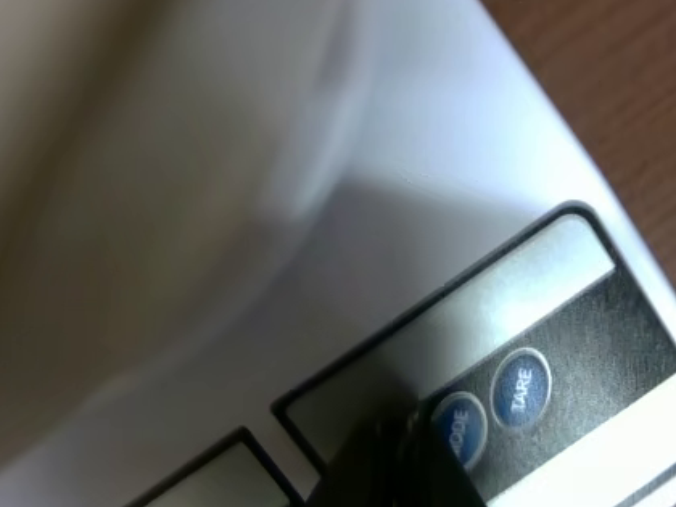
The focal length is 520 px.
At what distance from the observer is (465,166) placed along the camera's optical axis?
9.3 centimetres

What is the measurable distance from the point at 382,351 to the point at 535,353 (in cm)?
2.8

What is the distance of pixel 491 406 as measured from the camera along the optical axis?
93 mm

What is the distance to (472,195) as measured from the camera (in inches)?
3.64

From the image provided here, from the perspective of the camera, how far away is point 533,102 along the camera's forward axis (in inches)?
3.60

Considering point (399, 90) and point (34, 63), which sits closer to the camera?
point (399, 90)

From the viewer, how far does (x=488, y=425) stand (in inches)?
3.66

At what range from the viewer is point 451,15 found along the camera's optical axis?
9.4 cm

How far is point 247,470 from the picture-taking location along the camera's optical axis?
9.6 cm

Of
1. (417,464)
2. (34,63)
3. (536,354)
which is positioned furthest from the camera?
(34,63)

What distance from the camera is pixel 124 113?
0.107m

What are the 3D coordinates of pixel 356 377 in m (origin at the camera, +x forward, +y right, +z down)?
(0.094, 0.004, 0.022)

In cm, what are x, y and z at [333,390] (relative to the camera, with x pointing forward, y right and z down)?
(9.5, 0.0, 2.5)

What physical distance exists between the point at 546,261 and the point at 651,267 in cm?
2.0

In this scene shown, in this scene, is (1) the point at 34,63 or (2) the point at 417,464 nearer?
(2) the point at 417,464

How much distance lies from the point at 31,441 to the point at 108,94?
67mm

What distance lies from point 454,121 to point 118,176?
6.5cm

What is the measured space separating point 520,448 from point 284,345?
1.88 inches

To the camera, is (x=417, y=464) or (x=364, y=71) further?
(x=364, y=71)

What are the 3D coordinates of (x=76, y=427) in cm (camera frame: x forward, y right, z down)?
(9.8, -4.7, 3.1)

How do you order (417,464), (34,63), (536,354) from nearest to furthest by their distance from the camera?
1. (417,464)
2. (536,354)
3. (34,63)

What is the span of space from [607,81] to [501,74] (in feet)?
0.118

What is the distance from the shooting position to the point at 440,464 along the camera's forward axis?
0.071 metres
